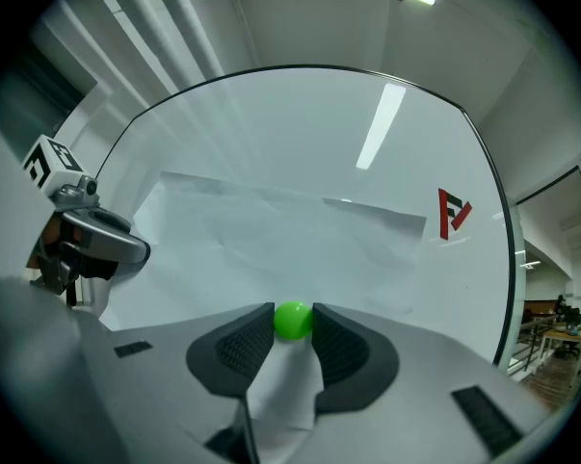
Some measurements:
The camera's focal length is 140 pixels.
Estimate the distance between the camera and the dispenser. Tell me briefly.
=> I don't see any dispenser in this image.
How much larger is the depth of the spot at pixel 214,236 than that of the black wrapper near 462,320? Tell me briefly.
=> I can't spot any black wrapper.
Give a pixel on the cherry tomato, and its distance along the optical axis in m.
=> This photo doesn't show any cherry tomato.
